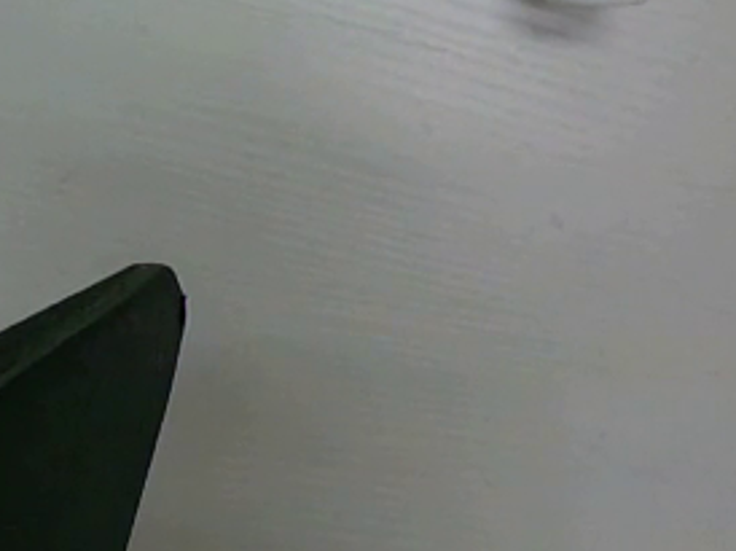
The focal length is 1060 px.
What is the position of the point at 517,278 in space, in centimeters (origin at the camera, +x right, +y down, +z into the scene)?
(4.7, 0.1, 33.2)

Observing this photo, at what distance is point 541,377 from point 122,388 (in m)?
0.222

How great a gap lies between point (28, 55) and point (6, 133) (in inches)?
0.90

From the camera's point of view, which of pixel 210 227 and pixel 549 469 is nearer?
pixel 210 227

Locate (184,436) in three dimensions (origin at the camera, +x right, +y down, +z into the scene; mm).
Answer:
(-54, 48, 333)

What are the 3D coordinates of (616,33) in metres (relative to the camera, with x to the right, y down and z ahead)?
(0.077, -0.075, 0.317)

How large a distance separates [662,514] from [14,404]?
0.289 meters

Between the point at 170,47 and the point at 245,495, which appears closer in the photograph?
the point at 170,47

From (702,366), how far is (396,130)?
130 mm

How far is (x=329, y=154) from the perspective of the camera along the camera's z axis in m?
0.318

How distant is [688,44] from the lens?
1.052 ft

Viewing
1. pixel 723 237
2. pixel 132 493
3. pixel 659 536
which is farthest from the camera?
pixel 659 536

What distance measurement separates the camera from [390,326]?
1.088ft

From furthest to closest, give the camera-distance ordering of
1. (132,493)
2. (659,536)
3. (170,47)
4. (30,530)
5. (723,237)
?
1. (659,536)
2. (723,237)
3. (170,47)
4. (132,493)
5. (30,530)

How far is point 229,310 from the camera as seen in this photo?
0.325 m

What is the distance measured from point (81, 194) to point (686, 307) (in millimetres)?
191

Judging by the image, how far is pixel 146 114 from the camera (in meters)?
0.310

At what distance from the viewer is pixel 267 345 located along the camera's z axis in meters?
0.329

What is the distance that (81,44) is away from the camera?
0.304 m

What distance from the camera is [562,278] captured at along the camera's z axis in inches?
13.13

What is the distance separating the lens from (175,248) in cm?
32.0

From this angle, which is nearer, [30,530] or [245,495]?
[30,530]
